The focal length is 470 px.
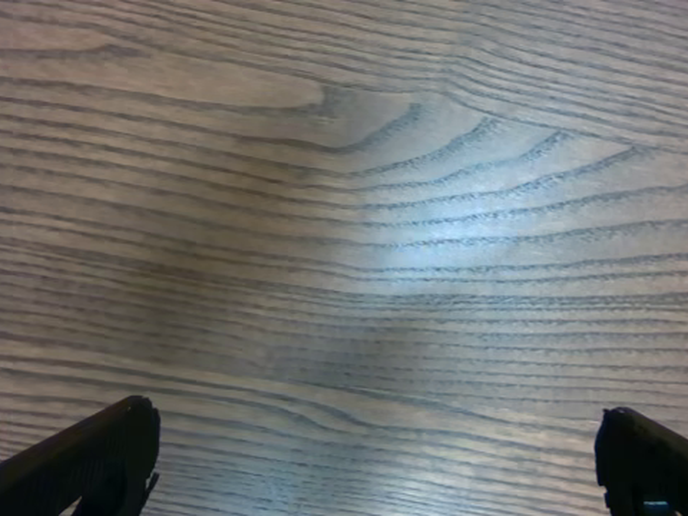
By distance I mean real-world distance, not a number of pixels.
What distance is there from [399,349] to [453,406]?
34mm

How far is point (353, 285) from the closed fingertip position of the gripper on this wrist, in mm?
99

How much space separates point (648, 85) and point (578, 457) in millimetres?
162

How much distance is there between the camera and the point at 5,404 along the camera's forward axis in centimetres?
19.6

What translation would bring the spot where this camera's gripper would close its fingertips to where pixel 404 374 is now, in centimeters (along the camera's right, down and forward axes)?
(1.9, 1.5, 9.8)

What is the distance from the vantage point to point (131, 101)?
0.189 metres

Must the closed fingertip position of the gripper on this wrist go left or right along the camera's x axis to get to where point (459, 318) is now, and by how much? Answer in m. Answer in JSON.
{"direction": "right", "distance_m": 0.041}

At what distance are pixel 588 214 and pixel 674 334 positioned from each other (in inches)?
2.59

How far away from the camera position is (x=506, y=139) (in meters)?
0.186

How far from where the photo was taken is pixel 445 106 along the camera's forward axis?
186 millimetres

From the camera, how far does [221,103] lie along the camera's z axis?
0.616 ft

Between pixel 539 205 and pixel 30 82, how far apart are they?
0.680ft

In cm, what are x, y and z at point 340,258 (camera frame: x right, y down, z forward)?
(-0.1, 0.0, 19.0)

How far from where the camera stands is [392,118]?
0.613 ft

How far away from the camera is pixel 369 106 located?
0.187m

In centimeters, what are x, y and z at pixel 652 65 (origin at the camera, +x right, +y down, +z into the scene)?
(12.9, -8.1, 18.3)

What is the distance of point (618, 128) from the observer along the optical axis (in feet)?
0.608

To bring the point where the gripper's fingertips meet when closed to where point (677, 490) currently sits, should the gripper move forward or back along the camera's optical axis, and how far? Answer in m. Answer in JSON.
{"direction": "back", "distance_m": 0.027}

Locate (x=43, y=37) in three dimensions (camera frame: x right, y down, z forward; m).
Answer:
(-0.115, -0.085, 0.188)

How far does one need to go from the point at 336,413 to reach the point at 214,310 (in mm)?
65

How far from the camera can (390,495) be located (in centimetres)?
19.6

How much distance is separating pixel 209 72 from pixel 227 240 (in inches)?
2.61
